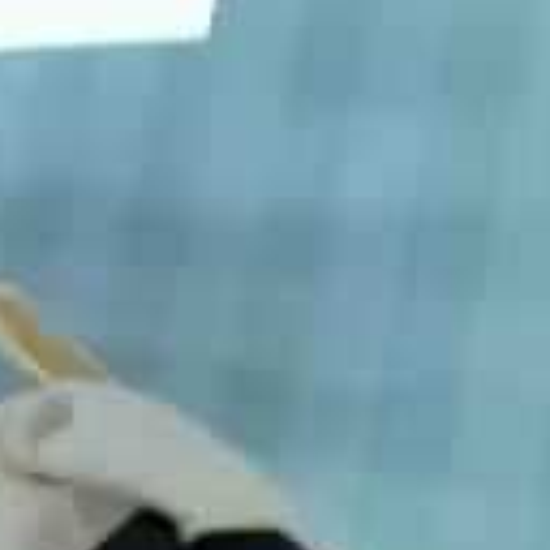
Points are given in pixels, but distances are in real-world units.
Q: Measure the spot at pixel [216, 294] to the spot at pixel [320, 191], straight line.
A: Approx. 7.3 centimetres
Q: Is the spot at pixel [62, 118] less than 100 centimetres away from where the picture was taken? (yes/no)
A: Yes
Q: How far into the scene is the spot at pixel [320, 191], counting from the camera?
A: Approx. 49.8 centimetres
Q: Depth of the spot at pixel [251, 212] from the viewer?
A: Approx. 50.9 centimetres
